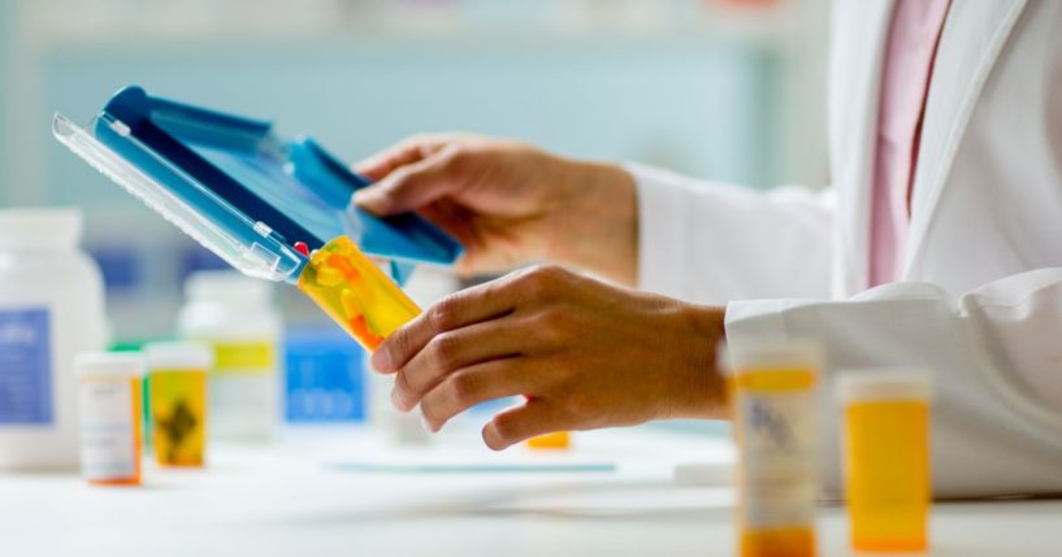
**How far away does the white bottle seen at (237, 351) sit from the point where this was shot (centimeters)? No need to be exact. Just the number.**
148

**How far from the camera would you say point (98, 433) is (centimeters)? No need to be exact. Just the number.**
118

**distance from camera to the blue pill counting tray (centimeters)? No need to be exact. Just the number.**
104

